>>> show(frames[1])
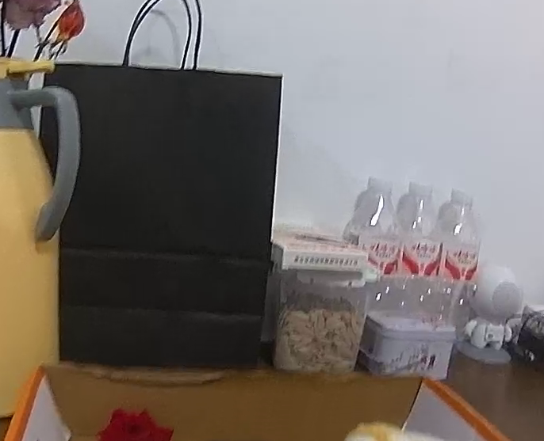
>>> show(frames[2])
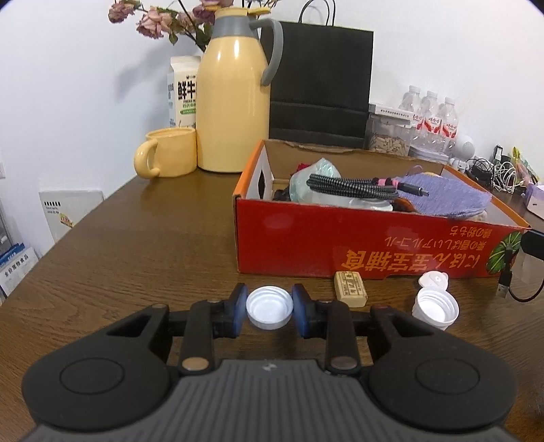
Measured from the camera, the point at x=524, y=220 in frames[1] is 862 mm away.
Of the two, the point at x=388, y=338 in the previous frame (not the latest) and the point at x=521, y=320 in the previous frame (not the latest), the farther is the point at x=521, y=320 in the previous frame (not the latest).
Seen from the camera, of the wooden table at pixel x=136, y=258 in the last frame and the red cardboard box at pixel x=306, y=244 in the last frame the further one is the wooden table.
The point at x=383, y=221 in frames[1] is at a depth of 779 mm.
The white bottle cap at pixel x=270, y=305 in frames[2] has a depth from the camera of 132 mm.
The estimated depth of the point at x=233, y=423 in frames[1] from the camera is 460 mm.
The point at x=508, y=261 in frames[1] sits 864 mm from the camera.
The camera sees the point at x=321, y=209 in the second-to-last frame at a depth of 781 mm.
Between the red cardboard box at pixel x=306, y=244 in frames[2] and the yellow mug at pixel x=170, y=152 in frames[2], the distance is 324 mm.
